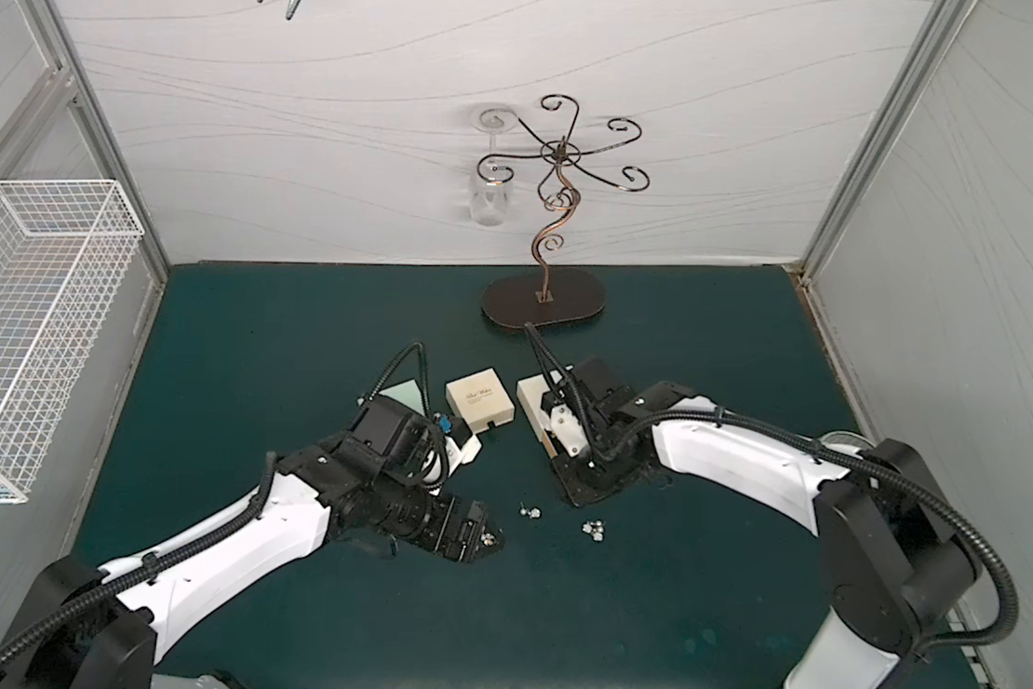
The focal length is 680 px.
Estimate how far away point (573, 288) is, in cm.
119.1
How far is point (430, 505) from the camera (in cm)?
73.0
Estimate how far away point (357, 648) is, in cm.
82.9
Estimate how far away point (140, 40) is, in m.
0.95
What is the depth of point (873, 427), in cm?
109.3
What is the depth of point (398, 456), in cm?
68.0
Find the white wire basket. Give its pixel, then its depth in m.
(39, 270), 0.790 m
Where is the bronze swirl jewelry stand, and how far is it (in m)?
(563, 179), 0.988 m
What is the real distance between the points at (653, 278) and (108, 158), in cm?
91.8
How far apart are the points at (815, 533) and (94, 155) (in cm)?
106.9
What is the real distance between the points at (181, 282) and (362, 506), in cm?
77.4
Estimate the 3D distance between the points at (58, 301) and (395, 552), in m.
0.42
